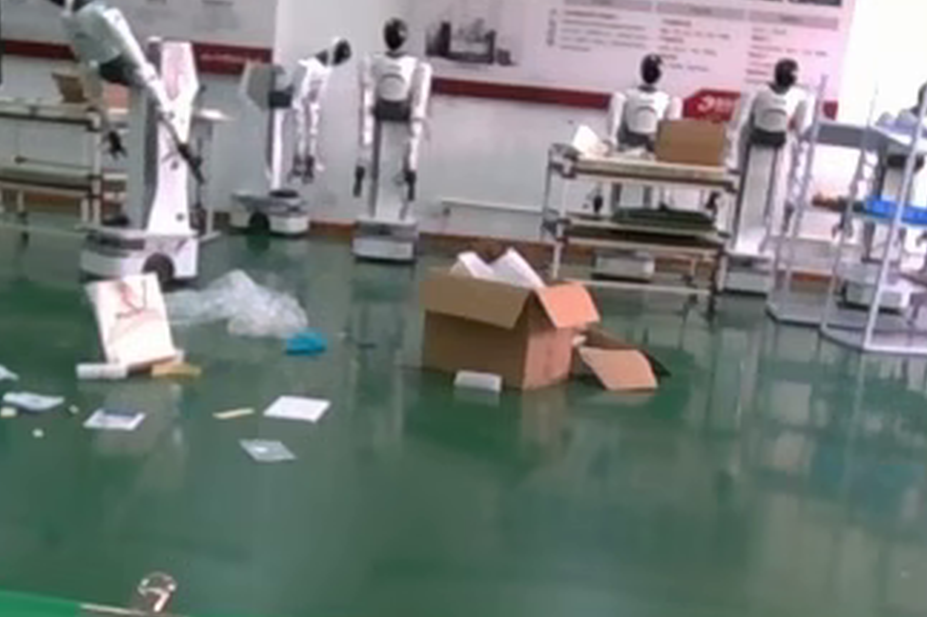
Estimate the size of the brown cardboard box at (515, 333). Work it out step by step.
True size ≈ 56.7 cm
Endpoints: (425, 325), (571, 339)
Size in pixels = √((571 − 425)² + (339 − 325)²) = 147 px
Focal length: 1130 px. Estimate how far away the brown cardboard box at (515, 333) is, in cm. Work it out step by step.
Depth = focal length × true size / size in pixels = 1130 × 56.7 / 147 = 435.9 cm
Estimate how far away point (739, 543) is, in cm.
342.1
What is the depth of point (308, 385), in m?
4.290
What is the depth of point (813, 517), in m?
3.715
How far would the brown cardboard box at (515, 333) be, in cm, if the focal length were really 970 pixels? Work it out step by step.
Depth = focal length × true size / size in pixels = 970 × 56.7 / 147 = 374.1 cm
